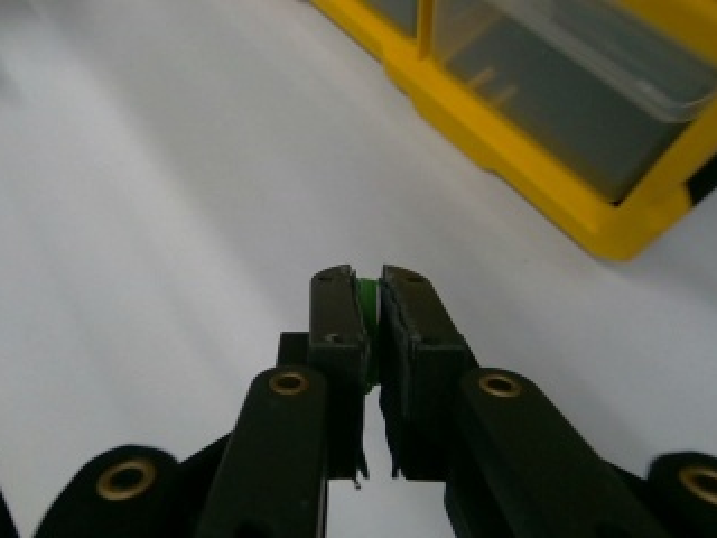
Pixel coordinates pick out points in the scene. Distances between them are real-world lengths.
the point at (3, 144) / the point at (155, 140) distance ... 10.8 cm
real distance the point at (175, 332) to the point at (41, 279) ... 9.0 cm
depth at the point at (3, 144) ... 29.3 cm
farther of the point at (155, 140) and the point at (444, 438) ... the point at (155, 140)
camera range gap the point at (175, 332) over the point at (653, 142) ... 6.4 cm
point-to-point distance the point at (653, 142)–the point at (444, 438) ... 14.7 cm
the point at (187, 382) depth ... 22.8 cm
